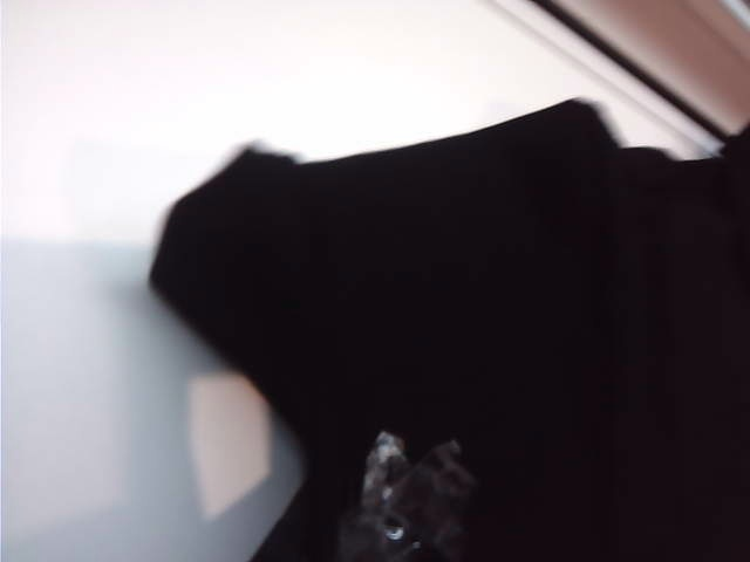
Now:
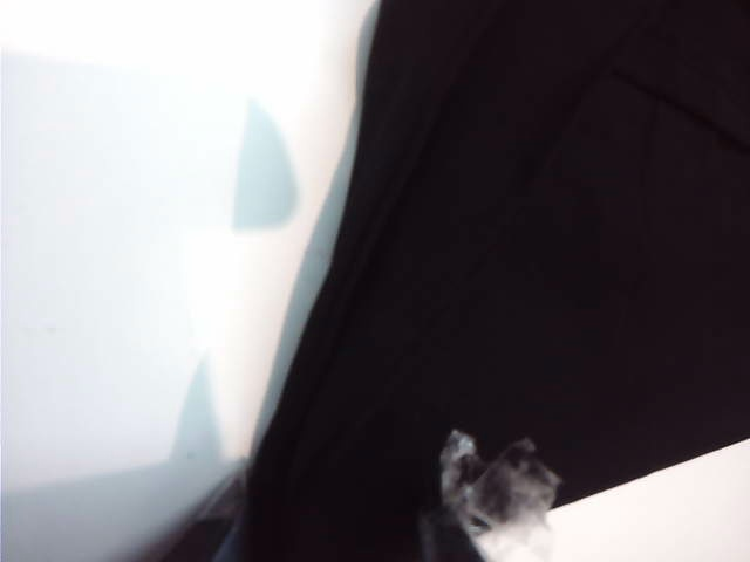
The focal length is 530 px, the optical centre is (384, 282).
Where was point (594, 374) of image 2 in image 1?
out of view
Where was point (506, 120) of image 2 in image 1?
out of view
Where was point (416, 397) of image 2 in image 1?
out of view
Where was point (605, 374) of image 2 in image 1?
out of view
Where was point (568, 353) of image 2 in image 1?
out of view
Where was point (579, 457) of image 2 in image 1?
out of view
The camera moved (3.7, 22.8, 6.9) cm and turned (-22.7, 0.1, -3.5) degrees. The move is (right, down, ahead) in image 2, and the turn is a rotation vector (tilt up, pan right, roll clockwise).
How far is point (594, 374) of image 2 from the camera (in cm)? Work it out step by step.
Match in image 1: out of view, so can't triangulate
Depth by eye: about 14.8 cm
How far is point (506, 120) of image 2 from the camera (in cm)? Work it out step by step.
Match in image 1: out of view, so can't triangulate
Depth by eye: about 13.1 cm
